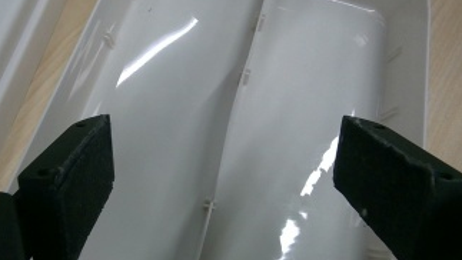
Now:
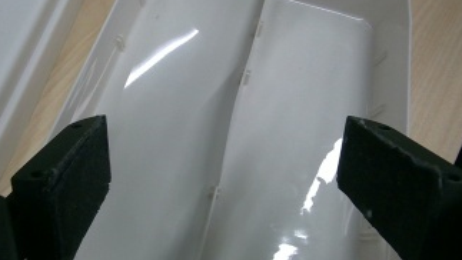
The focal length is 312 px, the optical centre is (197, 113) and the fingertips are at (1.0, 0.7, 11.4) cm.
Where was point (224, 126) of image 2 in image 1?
[222, 128]
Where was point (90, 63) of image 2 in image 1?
[75, 63]
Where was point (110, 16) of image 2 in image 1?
[95, 12]
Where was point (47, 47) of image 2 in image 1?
[29, 46]
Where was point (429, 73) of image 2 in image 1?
[447, 70]
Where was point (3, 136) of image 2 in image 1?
out of view
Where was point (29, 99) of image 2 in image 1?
[11, 102]
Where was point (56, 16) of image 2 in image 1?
[38, 11]
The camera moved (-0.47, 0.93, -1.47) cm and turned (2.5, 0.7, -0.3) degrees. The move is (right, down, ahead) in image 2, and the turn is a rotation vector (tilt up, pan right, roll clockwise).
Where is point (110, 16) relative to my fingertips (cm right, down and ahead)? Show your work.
In image 1: (95, 12)
Lens distortion: small
With the camera's turn undone = (95, 12) rotated by (-2.5, -0.7, 0.3) degrees = (93, 26)
Shift in x = 93 − 110 = -17 px
Pixels from centre = 93 − 197 = -104 px
Depth = (focal length × move right − pixels from centre × move ahead) ÷ shift = (312 × (-0.47) − (-104) × (-1.47)) ÷ (-17) = (-146.64 − 152.88) ÷ (-17) = -299.52 ÷ (-17) = 17.6 cm
Right of the camera = (x − centre x) × depth ÷ focal length = (110 − 197) × 17.6 ÷ 312 = -4.9 cm
Down from the camera = (y − centre y) × depth ÷ focal length = (16 − 113) × 17.6 ÷ 312 = -5.5 cm
From the fingertips = (right, down, depth) − fingertips = (-4.9, -5.5, 17.6) − (1.0, 0.7, 11.4) = (-5.9, -6.2, 6.2) cm
Between the fingers? no
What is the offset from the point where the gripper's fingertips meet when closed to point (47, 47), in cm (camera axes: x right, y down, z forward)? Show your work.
In image 1: (29, 46)
Lens distortion: small
With the camera's turn undone = (29, 46) rotated by (-2.5, -0.7, 0.3) degrees = (26, 59)
Shift in x = 26 − 47 = -21 px
Pixels from centre = 26 − 197 = -171 px
Depth = (focal length × move right − pixels from centre × move ahead) ÷ shift = (312 × (-0.47) − (-171) × (-1.47)) ÷ (-21) = (-146.64 − 251.37) ÷ (-21) = -398.01 ÷ (-21) = 19.0 cm
Right of the camera = (x − centre x) × depth ÷ focal length = (47 − 197) × 19.0 ÷ 312 = -9.1 cm
Down from the camera = (y − centre y) × depth ÷ focal length = (47 − 113) × 19.0 ÷ 312 = -4.0 cm
From the fingertips = (right, down, depth) − fingertips = (-9.1, -4.0, 19.0) − (1.0, 0.7, 11.4) = (-10.1, -4.7, 7.6) cm
Between the fingers? no
